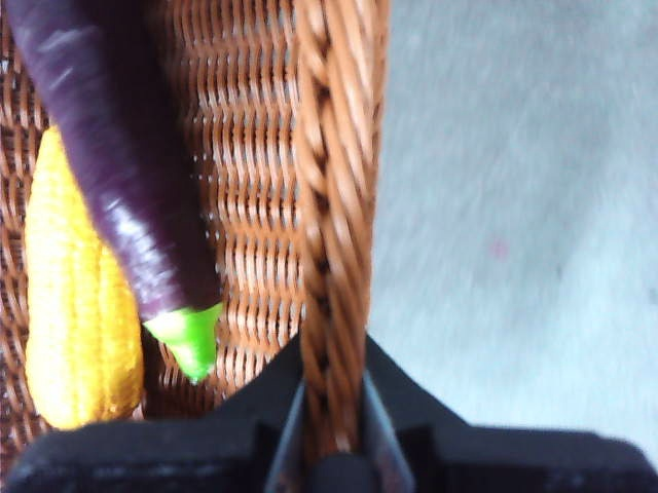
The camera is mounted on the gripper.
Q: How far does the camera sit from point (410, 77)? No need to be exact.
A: 294 mm.
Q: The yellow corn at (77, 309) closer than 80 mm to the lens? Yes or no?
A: No.
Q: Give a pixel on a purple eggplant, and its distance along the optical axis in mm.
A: (114, 175), 168 mm
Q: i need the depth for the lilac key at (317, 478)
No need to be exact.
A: I can't tell, because I don't see any lilac key.
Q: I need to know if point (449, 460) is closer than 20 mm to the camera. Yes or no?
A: No.
